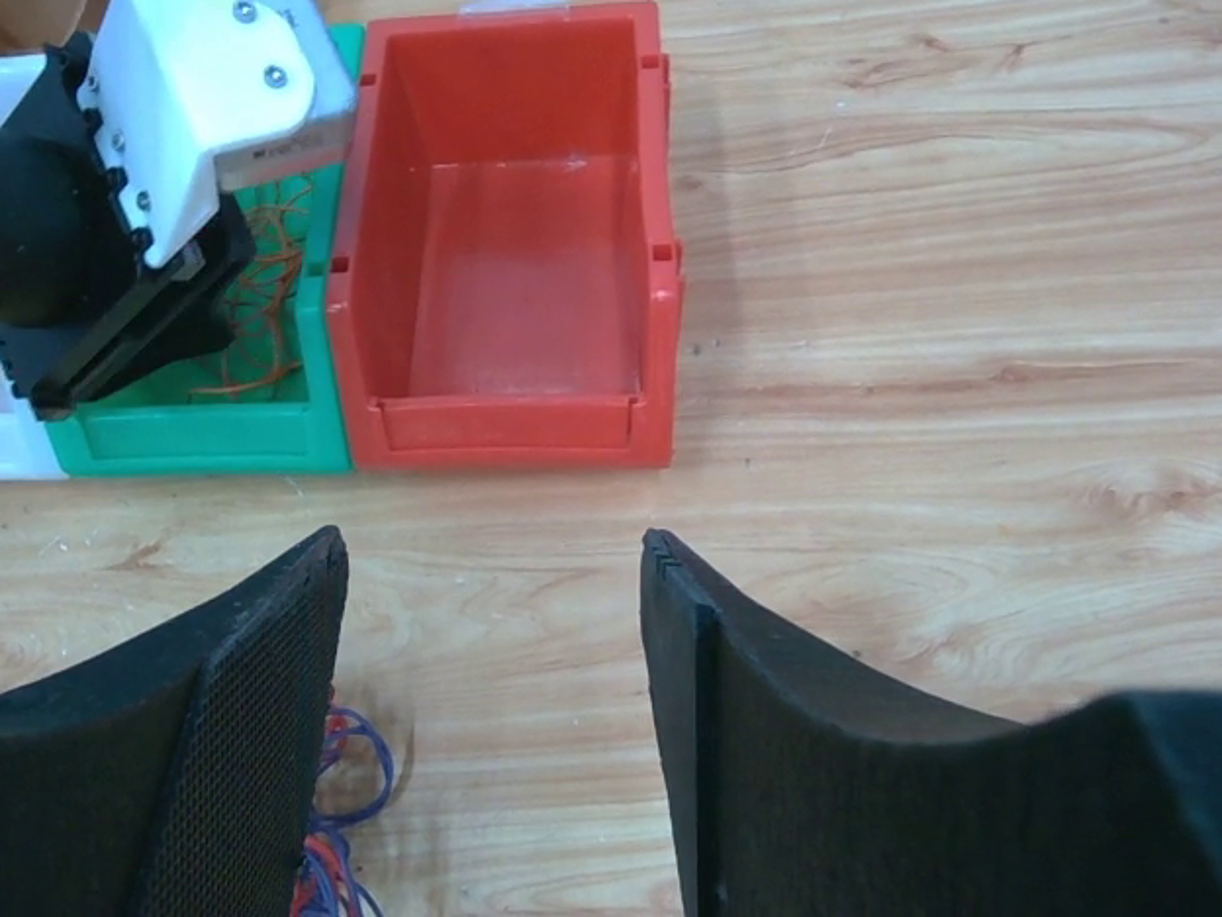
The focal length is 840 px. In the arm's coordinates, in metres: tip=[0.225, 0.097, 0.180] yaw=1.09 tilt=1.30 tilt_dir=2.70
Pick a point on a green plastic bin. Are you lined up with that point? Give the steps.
Green plastic bin: pixel (171, 428)
Where the gripper would land if it went straight down: (576, 697)
Error right in the picture: about -0.151 m
Error up in the picture: about 0.095 m
Picture right, in the arm's axes = (cos(yaw), sin(yaw)) = (cos(1.09), sin(1.09)) = (0.462, 0.887)
Picture up, in the arm's axes = (-sin(yaw), cos(yaw)) = (-0.887, 0.462)
Move = error right * picture right + error up * picture up = -0.151 * (0.462, 0.887) + 0.095 * (-0.887, 0.462) = (-0.154, -0.090) m
Goal = tip + move = (0.225, 0.097) + (-0.154, -0.090) = (0.071, 0.007) m
Distance to move = sqrt((-0.154)^2 + (-0.090)^2) = 0.178 m
Lined up (within 0.02 m)? 0.178 >= 0.02, so no
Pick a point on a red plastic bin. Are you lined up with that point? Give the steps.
Red plastic bin: pixel (504, 265)
Where the gripper would land if it went straight down: (576, 697)
Error right in the picture: about -0.028 m
Error up in the picture: about 0.188 m
Picture right, in the arm's axes = (cos(yaw), sin(yaw)) = (cos(1.09), sin(1.09)) = (0.462, 0.887)
Picture up, in the arm's axes = (-sin(yaw), cos(yaw)) = (-0.887, 0.462)
Move = error right * picture right + error up * picture up = -0.028 * (0.462, 0.887) + 0.188 * (-0.887, 0.462) = (-0.180, 0.062) m
Goal = tip + move = (0.225, 0.097) + (-0.180, 0.062) = (0.045, 0.159) m
Distance to move = sqrt((-0.180)^2 + 0.062^2) = 0.190 m
Lined up (within 0.02 m)? 0.190 >= 0.02, so no
